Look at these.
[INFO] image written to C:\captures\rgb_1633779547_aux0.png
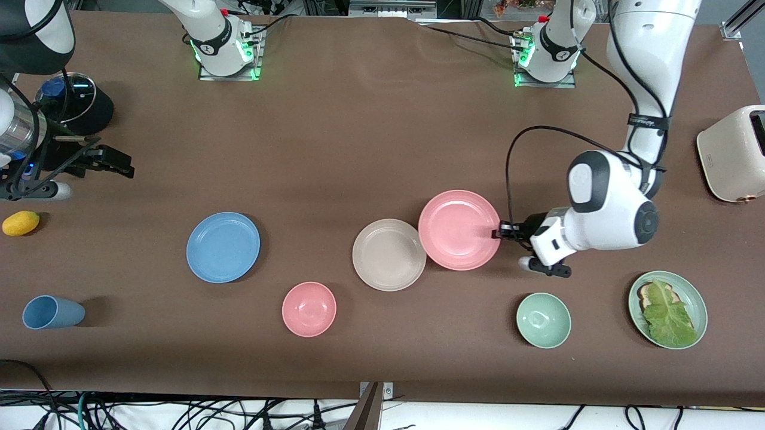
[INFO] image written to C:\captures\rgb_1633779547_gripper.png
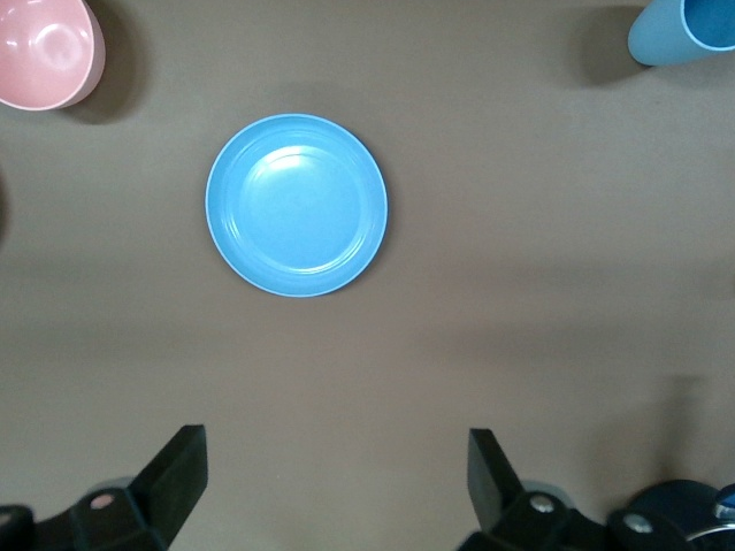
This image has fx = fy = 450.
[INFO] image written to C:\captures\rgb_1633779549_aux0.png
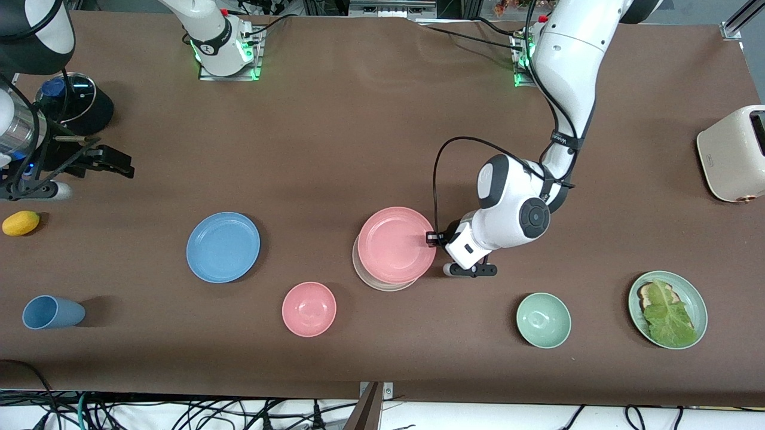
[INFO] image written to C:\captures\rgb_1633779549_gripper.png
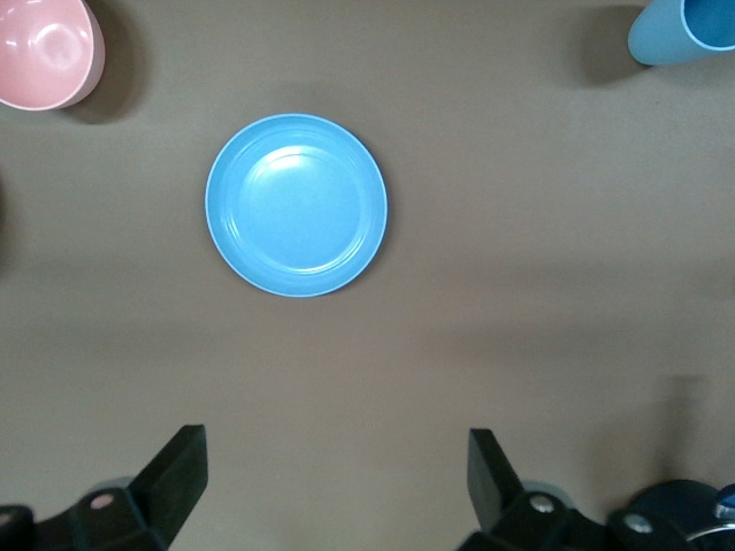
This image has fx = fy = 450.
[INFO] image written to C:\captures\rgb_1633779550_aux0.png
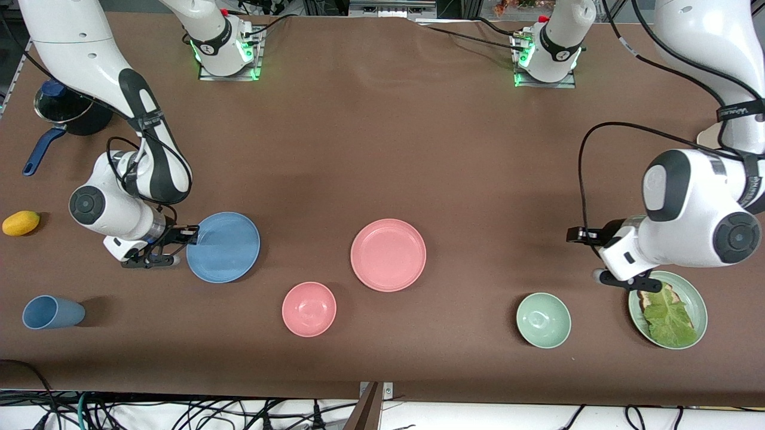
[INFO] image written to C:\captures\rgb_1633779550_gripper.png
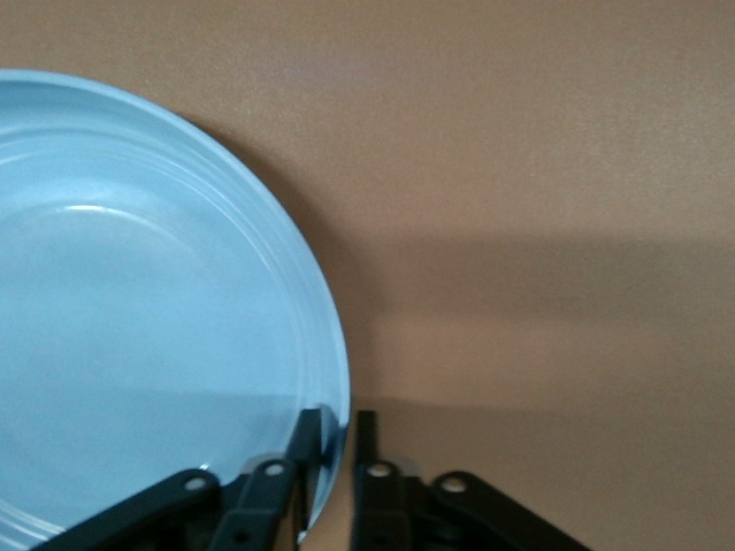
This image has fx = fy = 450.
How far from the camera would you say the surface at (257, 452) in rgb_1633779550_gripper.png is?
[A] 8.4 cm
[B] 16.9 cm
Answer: [B] 16.9 cm
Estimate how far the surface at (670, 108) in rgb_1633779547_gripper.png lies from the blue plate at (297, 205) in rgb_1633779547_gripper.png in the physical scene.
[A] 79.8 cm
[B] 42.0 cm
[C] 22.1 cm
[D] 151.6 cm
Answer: [B] 42.0 cm
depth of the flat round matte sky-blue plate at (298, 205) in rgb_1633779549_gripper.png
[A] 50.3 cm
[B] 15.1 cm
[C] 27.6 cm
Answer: [A] 50.3 cm
